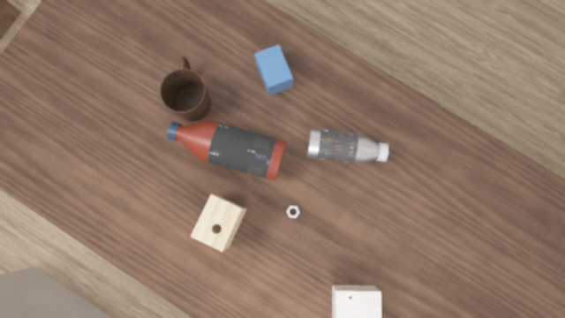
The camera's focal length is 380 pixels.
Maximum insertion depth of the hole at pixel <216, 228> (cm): 2.4 centimeters
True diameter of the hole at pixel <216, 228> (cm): 1.5 centimeters
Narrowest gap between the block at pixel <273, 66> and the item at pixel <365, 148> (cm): 8.5 centimeters
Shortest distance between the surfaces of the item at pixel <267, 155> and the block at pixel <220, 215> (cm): 4.8 centimeters
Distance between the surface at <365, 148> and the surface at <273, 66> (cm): 20.3 centimeters
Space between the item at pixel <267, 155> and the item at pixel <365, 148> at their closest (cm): 3.7 centimeters
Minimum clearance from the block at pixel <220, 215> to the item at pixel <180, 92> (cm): 13.3 centimeters
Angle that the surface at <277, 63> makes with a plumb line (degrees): 90 degrees
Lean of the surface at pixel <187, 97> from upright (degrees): 90 degrees
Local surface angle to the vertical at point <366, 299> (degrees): 90 degrees
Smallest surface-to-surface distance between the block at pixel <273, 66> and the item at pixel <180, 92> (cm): 9.5 centimeters
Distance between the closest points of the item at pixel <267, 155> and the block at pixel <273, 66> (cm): 7.7 centimeters
